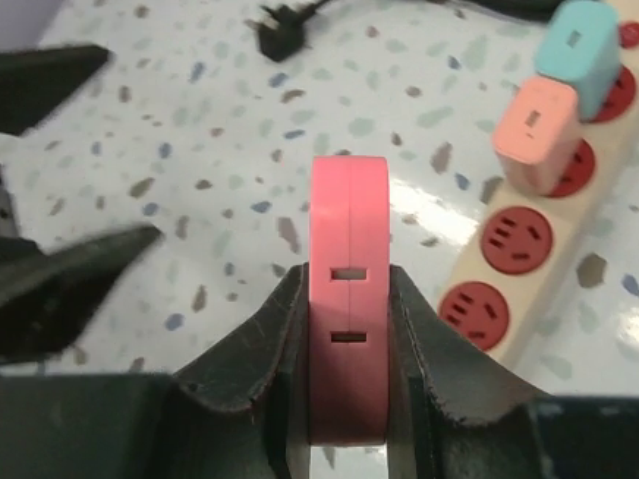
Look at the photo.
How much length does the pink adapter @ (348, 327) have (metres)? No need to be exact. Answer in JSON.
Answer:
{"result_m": 0.06}
